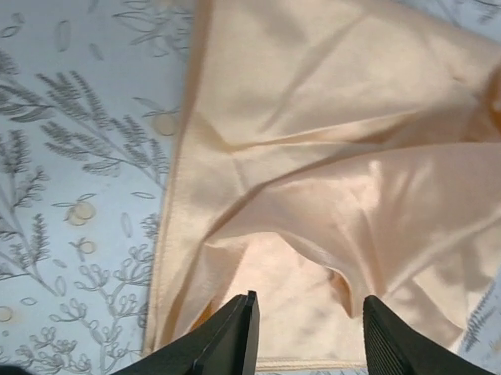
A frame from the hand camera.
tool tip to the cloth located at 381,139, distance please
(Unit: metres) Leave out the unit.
0.152
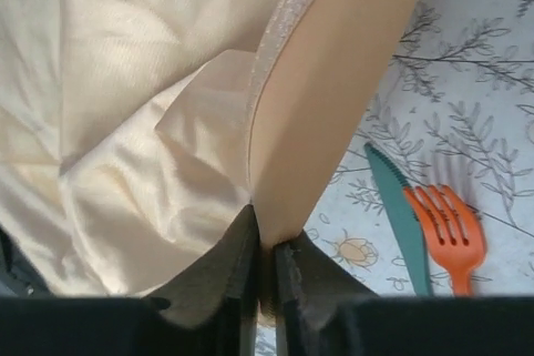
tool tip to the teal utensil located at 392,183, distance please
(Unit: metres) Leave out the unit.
0.071
